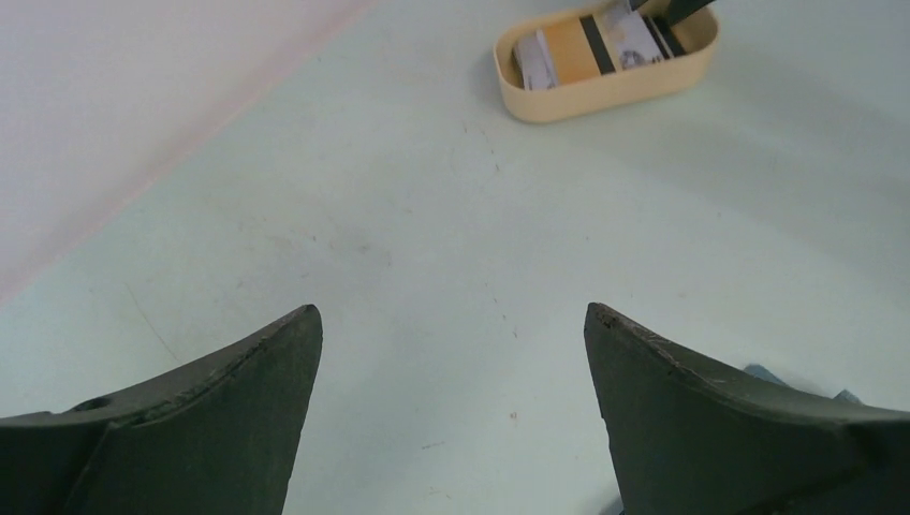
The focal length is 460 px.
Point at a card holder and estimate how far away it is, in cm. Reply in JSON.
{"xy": [601, 75], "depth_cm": 39.3}
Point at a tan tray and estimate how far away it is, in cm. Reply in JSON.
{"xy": [658, 79], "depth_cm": 38.6}
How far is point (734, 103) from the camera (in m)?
0.392
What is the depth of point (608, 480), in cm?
27.9
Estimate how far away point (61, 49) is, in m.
0.394
